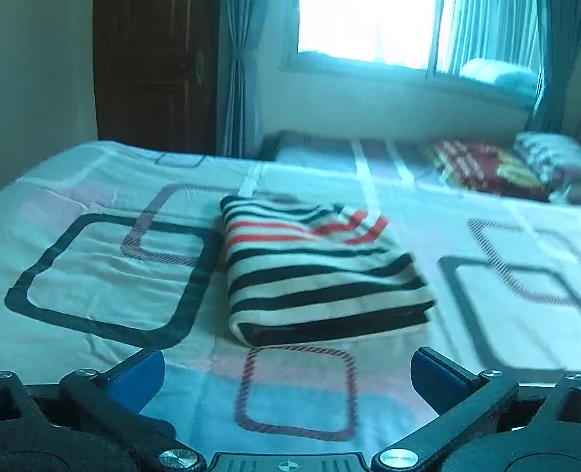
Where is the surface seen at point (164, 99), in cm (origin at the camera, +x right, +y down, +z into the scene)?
(-76.2, -83.6, 208.8)

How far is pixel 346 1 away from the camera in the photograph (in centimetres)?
188.9

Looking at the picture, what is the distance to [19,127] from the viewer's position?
5.059 feet

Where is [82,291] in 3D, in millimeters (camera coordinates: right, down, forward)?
(-254, 64, 405)

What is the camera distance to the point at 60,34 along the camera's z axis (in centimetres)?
165.1

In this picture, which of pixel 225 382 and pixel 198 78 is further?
pixel 198 78

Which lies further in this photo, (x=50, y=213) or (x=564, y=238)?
(x=564, y=238)

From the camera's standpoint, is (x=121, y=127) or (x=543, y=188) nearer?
(x=543, y=188)

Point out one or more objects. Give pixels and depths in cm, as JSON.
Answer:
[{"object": "compact block mid-bed", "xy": [88, 274], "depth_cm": 43.1}]

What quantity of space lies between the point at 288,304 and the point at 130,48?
2.217m

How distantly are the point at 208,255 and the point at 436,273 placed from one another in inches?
12.68

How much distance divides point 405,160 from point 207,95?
3.886 ft

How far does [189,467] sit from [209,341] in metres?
0.318

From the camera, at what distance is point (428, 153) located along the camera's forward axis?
1.928 m

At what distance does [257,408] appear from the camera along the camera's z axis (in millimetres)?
300

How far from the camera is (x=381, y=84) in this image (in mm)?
2003

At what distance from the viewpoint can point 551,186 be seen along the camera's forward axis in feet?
4.982

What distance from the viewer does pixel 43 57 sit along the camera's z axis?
5.193 feet
